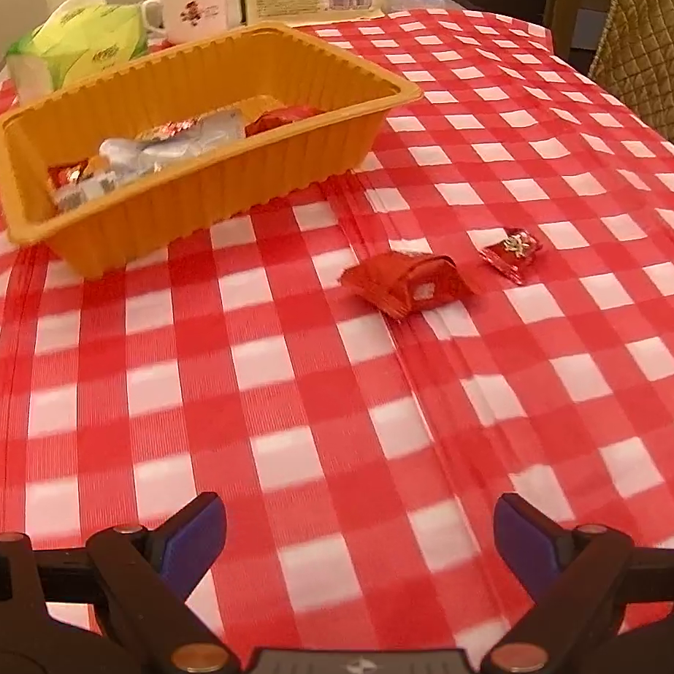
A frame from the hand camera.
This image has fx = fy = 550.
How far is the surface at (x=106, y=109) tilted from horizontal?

75 degrees

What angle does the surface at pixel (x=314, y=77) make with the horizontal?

76 degrees

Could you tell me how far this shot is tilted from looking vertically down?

41 degrees

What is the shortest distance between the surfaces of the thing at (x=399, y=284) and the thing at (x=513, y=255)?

0.033 m

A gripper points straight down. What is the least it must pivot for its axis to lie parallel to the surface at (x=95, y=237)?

16 degrees

